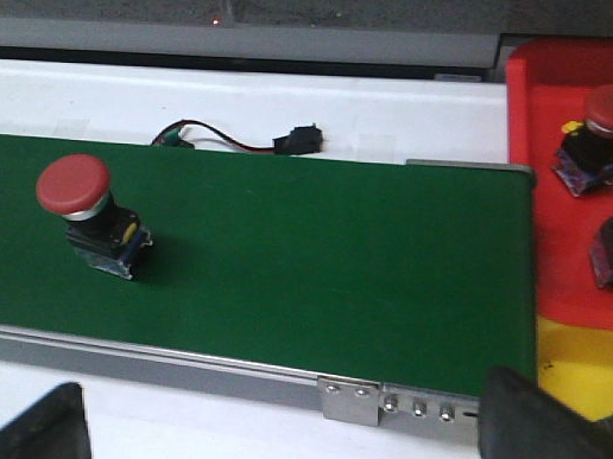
1. The red tray or the red button at (71, 185): which one is farther away from the camera?
Measured from the camera, the farther of the red tray and the red button at (71, 185) is the red tray.
2. For a 9 cm opening, is the red button at (71, 185) narrow enough? (yes/no)
yes
